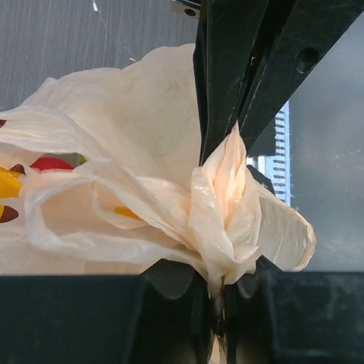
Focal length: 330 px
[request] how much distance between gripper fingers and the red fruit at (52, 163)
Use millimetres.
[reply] 72 millimetres
